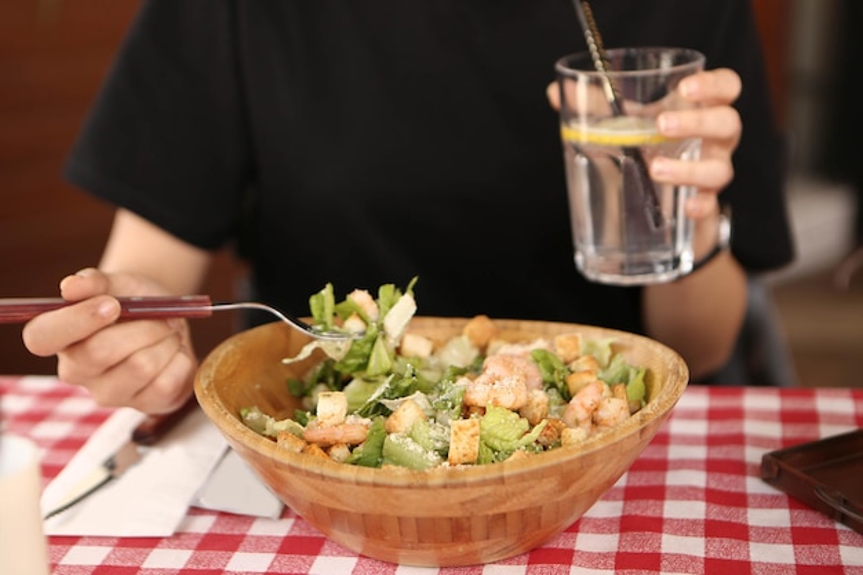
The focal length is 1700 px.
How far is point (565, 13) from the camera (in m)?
1.19
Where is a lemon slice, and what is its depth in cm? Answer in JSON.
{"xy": [614, 133], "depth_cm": 98.7}
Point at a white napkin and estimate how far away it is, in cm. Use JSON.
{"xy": [141, 483], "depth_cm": 92.7}
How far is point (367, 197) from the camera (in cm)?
120.9
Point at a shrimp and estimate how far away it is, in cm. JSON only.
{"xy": [503, 382], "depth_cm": 84.2}
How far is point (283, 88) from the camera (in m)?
1.21
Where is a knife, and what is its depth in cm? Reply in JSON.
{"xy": [124, 455], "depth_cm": 94.7}
